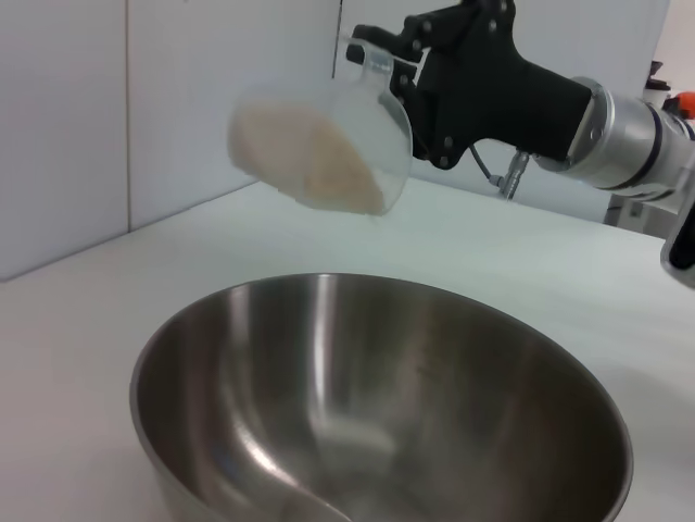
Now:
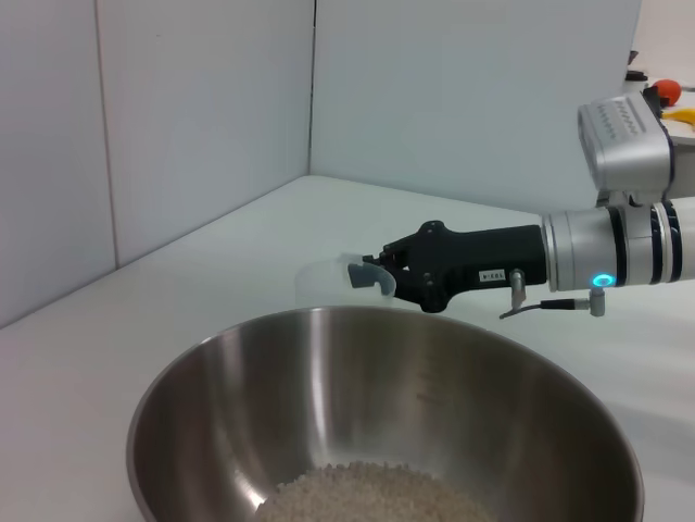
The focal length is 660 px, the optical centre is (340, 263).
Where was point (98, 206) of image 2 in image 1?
[116, 166]
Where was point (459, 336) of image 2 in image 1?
[462, 313]
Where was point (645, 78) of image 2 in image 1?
[668, 88]
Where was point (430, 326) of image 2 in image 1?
[435, 301]
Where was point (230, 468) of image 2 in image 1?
[232, 419]
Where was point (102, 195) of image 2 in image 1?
[121, 156]
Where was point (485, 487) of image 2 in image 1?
[476, 460]
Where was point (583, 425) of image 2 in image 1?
[576, 403]
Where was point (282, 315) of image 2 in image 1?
[291, 279]
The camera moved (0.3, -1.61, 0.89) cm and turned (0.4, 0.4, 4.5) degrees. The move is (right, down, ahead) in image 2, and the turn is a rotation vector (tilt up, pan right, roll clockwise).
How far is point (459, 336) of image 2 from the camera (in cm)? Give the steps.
Match in image 1: (462, 313)
Lens distortion: small
With the camera's turn undone = (462, 313) rotated by (-0.4, -0.4, -4.5) degrees = (461, 308)
Disparity in y = 308 - 336 = -28 px
Pixels from centre = 308 - 263 = 45 px
Depth = (focal length * move down - pixels from centre * move ahead) / disparity = (660 * (-1.61) - 45 * 0.89) / (-28) = (-1062.6 - 40.05) / (-28) = -1102.65 / (-28) = 39.4 cm
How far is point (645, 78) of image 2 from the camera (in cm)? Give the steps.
Match in image 1: (668, 88)
Lens distortion: small
With the camera's turn undone = (668, 88) rotated by (-0.4, -0.4, -4.5) degrees = (647, 69)
Disparity in y = 69 - 78 = -9 px, too small to triangulate
Estimated depth: about 160.2 cm
